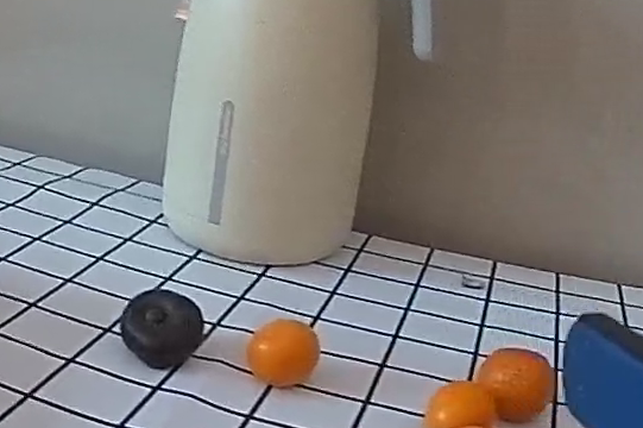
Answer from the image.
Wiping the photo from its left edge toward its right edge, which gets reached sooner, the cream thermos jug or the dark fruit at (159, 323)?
the dark fruit
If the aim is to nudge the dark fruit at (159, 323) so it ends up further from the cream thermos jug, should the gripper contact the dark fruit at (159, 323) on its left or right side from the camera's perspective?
right
